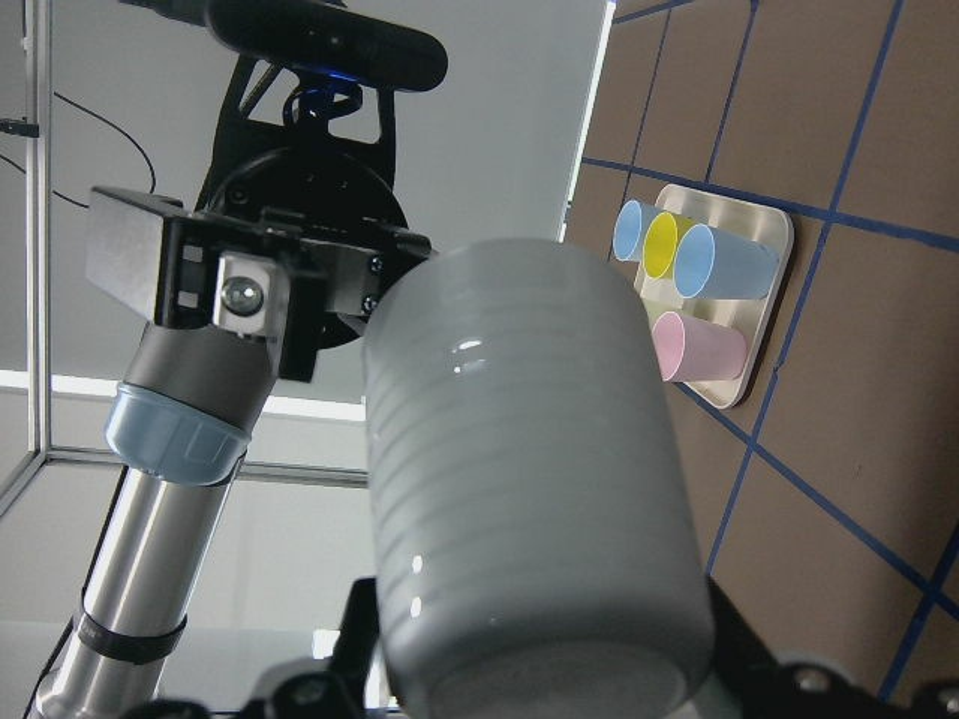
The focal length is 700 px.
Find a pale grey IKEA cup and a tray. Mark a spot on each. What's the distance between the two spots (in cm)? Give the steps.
Pale grey IKEA cup: pixel (541, 584), depth ~ 10.4 cm
Tray: pixel (767, 225), depth ~ 73.3 cm
Gap across the image ~ 34.0 cm
Depth gap = 73.3 - 10.4 = 62.9 cm
Distance = sqrt(gap across the image**2 + depth gap**2) = sqrt(34.0**2 + 62.9**2) = 71.5 cm
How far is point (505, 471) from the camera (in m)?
0.117
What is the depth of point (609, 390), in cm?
12.9
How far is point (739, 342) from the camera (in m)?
0.744
